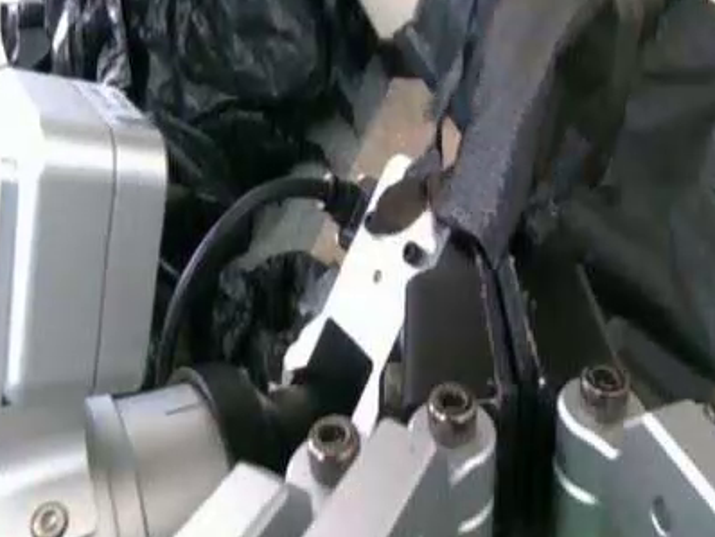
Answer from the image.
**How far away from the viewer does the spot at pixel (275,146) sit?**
34 inches

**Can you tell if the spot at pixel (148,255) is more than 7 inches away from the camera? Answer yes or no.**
No

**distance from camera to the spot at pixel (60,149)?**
4 inches

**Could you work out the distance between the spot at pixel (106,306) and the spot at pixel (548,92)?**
4 inches

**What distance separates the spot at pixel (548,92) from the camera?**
5 inches

